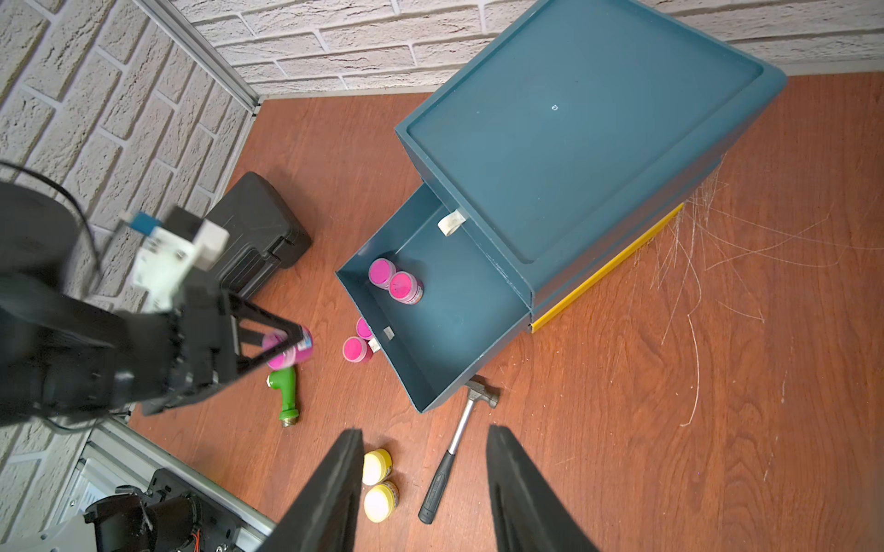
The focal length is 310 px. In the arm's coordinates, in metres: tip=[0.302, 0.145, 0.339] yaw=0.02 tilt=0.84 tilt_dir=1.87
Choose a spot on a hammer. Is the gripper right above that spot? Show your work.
Hammer: pixel (477, 392)
Going straight down, the gripper lands at: (504, 403)
Error right in the image ≈ -0.032 m
Error up in the image ≈ 0.012 m
Image right, in the arm's axes = (cos(yaw), sin(yaw)) = (cos(0.02), sin(0.02)) = (1.000, 0.020)
Image up, in the arm's axes = (-sin(yaw), cos(yaw)) = (-0.020, 1.000)
Move = error right × image right + error up × image up = -0.032 × (1.000, 0.020) + 0.012 × (-0.020, 1.000) = (-0.032, 0.011) m
New position = tip + move = (0.302, 0.145) + (-0.032, 0.011) = (0.270, 0.156) m
Length of the move = √((-0.032)² + 0.011²) = 0.034 m
Lined up (within 0.02 m)? 0.034 ≥ 0.02, so no
